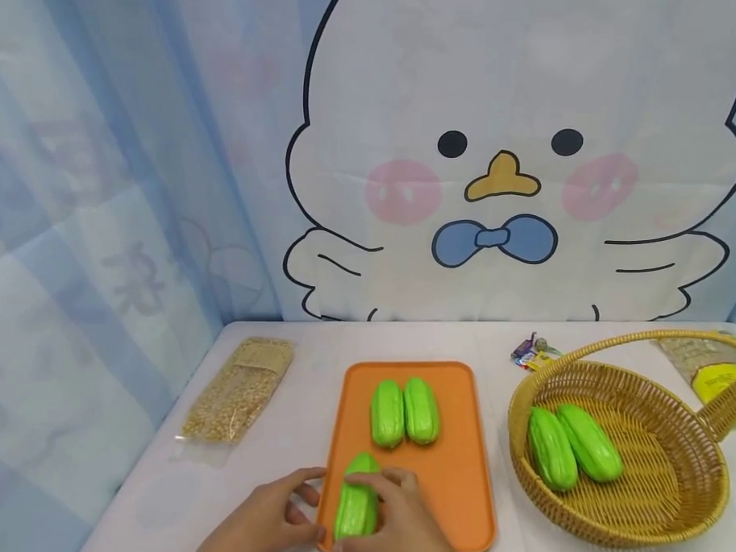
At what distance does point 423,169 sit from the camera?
56.6cm

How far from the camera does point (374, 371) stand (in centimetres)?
67.1

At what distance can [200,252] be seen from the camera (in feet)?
2.395

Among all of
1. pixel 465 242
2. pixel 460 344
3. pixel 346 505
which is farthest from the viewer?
pixel 460 344

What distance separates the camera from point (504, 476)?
503 millimetres

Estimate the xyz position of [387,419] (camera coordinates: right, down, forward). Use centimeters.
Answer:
(2.8, 22.4, 55.3)

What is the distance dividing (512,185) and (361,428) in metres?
0.469

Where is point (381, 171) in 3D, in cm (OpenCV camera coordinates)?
(2.2, -16.9, 57.3)

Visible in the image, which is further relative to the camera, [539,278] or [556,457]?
[539,278]

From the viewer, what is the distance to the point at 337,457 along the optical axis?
550 millimetres

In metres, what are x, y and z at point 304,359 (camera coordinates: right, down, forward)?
(-0.108, 0.159, 0.698)

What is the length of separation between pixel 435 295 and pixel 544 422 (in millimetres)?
312

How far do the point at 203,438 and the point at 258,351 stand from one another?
166 millimetres

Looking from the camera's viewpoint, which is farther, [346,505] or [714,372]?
[714,372]

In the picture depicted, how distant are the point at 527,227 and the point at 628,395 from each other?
0.329 metres

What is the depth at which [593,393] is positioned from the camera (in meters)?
0.570

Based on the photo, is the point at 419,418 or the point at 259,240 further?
the point at 259,240

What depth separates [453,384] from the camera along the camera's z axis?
63.3 centimetres

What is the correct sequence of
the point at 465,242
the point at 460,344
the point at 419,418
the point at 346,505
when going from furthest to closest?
the point at 460,344 → the point at 465,242 → the point at 419,418 → the point at 346,505

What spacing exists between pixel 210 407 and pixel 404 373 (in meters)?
0.302

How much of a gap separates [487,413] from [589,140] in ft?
1.540

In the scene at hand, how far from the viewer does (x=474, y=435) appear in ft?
1.824

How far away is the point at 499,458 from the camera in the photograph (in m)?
0.524
